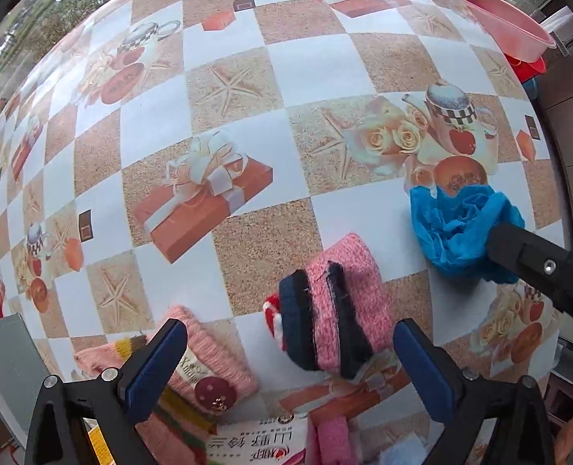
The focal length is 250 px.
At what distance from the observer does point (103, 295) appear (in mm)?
160

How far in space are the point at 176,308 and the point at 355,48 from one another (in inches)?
9.04

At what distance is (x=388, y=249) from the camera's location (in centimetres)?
14.6

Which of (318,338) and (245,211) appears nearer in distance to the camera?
(318,338)

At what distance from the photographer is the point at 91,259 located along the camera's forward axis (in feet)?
0.527

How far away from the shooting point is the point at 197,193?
6.07 inches

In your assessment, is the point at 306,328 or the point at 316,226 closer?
the point at 306,328

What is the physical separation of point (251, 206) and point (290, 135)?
5.2 cm

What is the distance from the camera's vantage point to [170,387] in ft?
0.424

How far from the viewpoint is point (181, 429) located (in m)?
0.115

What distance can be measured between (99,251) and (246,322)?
0.446 ft

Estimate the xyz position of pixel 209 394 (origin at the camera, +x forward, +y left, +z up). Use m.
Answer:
(0.126, 0.050, -0.101)

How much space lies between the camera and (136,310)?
0.158 meters

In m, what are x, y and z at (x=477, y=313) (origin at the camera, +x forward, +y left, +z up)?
(0.140, -0.148, -0.060)

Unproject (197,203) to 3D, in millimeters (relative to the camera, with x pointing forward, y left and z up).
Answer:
(154, 58, 20)

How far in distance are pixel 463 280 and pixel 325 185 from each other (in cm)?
12.0

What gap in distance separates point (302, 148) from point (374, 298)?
0.326ft

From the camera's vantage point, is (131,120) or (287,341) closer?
(287,341)

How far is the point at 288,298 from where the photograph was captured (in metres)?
0.122

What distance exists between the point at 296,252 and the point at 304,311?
4.3cm

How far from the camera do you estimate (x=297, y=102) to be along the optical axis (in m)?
0.150
